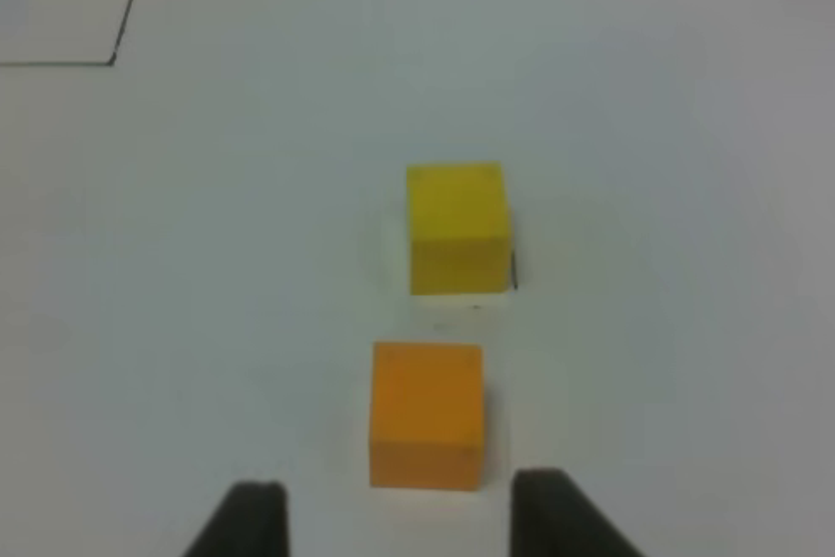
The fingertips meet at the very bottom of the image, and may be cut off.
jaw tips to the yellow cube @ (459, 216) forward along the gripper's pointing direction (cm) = 29.1
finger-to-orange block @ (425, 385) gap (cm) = 24.7
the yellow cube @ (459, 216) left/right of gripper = right
